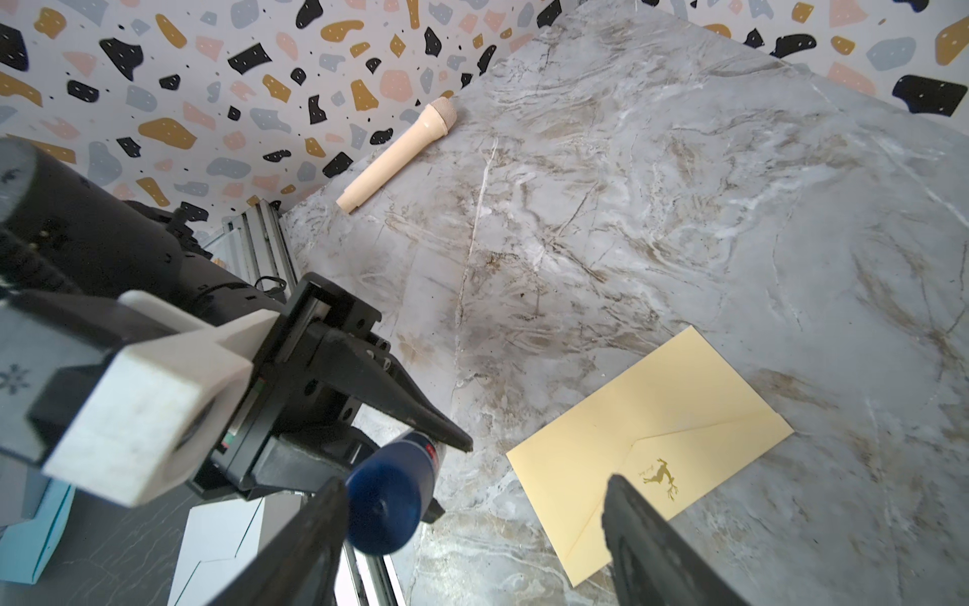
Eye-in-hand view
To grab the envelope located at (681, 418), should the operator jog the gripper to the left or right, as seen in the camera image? right
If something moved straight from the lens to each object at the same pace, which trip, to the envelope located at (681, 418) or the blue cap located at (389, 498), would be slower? the envelope
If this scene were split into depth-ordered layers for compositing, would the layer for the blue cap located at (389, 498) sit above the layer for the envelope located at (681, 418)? yes
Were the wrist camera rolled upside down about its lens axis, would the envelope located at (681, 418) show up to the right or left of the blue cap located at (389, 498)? left
